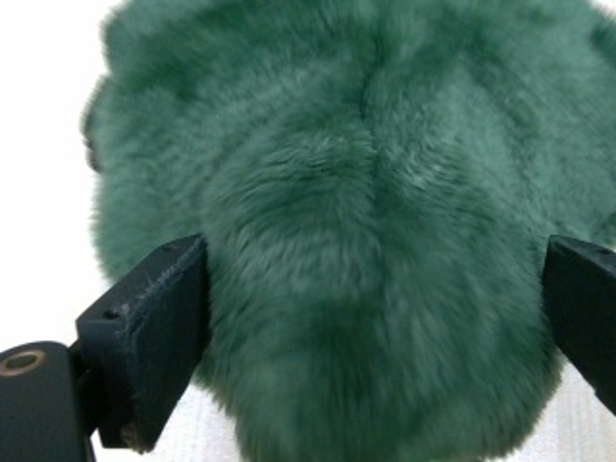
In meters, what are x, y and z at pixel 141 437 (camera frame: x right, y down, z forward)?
(-0.027, 0.034, 0.071)

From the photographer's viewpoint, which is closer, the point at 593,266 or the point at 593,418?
the point at 593,266

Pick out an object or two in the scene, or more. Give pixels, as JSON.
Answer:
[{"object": "green fur", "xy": [376, 220]}]

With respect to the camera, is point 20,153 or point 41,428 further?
point 20,153

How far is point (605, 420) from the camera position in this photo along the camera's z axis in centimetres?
13.1

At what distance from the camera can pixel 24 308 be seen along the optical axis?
0.497 feet

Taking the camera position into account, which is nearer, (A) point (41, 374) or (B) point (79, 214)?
(A) point (41, 374)

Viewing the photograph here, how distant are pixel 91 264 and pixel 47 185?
0.117 ft

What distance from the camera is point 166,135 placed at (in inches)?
3.55

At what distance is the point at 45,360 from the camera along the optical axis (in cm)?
6.5

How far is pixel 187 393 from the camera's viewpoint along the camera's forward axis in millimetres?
141

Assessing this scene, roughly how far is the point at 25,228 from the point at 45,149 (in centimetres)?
3.1

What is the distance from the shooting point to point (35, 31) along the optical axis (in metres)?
0.177

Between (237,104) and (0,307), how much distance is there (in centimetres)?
12.3

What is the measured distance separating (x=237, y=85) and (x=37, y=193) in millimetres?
113

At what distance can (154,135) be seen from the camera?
9.0cm

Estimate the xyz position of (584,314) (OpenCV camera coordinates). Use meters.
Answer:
(0.055, 0.017, 0.078)

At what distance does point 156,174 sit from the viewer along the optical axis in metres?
0.091
